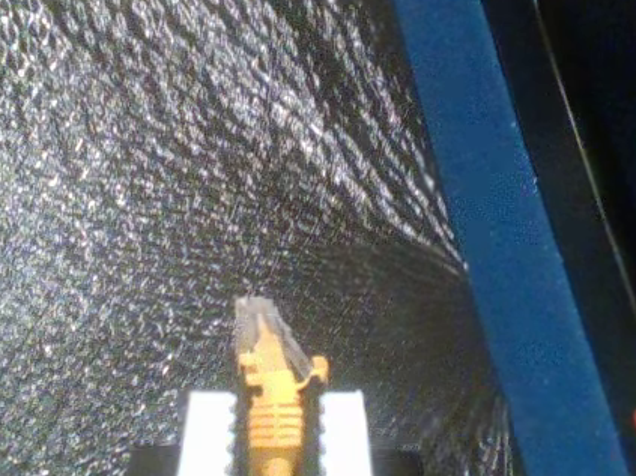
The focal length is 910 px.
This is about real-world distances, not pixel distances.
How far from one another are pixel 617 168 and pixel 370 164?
125 mm

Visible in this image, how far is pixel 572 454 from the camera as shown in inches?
18.26

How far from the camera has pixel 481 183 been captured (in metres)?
0.486

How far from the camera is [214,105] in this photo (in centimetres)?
41.1

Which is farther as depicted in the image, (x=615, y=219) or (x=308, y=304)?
(x=615, y=219)

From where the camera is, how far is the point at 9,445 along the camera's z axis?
0.351 m

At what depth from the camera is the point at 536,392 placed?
46.7 centimetres

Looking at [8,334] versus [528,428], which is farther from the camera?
[528,428]

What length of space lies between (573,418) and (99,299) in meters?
0.246

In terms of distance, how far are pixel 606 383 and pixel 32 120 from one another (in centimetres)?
30.8

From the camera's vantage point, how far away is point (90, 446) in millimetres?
360

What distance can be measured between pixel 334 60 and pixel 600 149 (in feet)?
0.466

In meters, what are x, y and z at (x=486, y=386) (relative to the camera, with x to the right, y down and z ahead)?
(0.076, 0.067, 0.420)

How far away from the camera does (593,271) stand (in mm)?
475

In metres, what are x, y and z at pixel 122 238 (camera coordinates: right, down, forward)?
(-0.083, 0.000, 0.385)

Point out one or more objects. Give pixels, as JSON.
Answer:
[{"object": "clear plug", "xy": [262, 328]}, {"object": "yellow-orange cable", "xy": [271, 463]}]

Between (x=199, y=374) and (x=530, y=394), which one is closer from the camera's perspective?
(x=199, y=374)

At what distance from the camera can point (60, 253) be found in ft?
1.231
